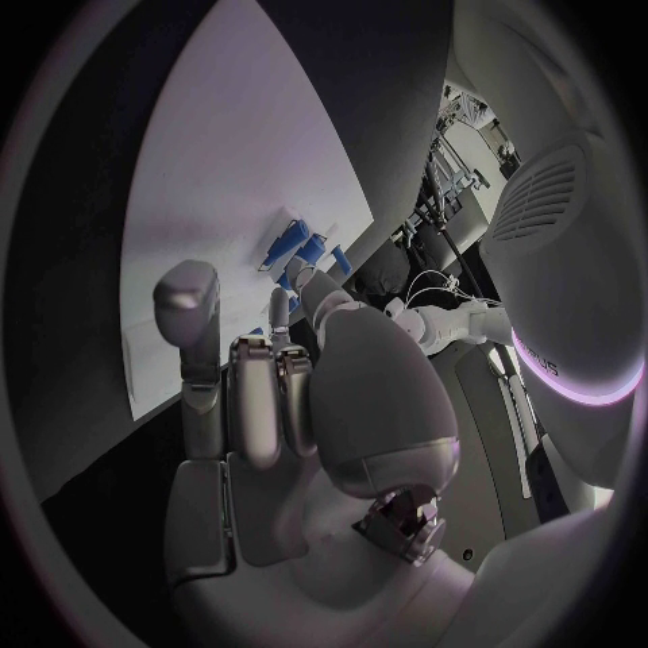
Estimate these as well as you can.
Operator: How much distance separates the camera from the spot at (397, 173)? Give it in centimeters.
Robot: 24.4
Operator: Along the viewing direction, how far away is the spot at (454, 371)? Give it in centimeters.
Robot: 244.8
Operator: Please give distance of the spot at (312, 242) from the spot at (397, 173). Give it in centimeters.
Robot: 20.0
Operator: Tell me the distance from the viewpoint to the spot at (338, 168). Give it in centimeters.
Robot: 14.4
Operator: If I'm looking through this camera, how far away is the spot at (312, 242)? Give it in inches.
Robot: 7.0
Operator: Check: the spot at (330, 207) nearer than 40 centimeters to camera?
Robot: yes
